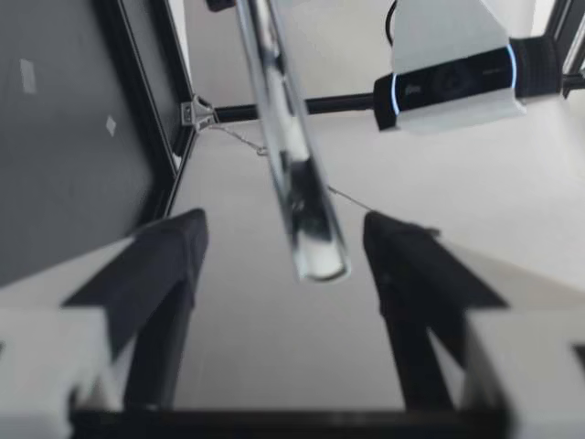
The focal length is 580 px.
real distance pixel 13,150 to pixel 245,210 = 388 mm
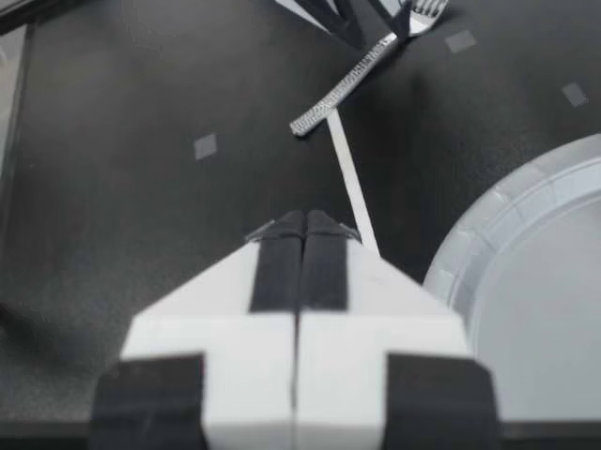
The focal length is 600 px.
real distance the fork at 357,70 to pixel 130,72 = 249 mm
